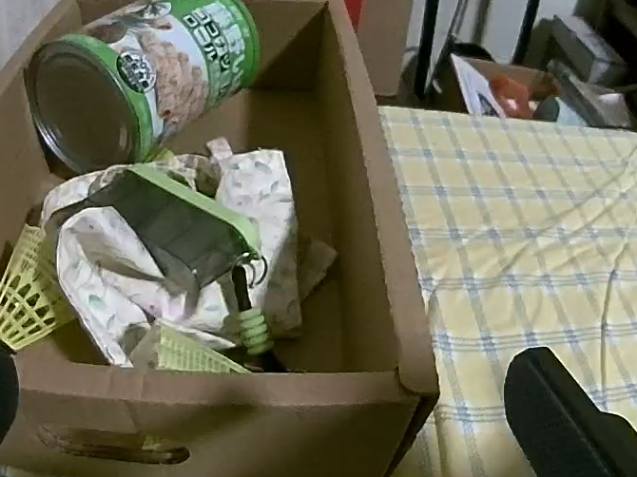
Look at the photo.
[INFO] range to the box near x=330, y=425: 19 cm
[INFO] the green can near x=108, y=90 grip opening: 9 cm
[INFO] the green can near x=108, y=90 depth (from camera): 33 cm
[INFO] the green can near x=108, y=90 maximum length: 17 cm
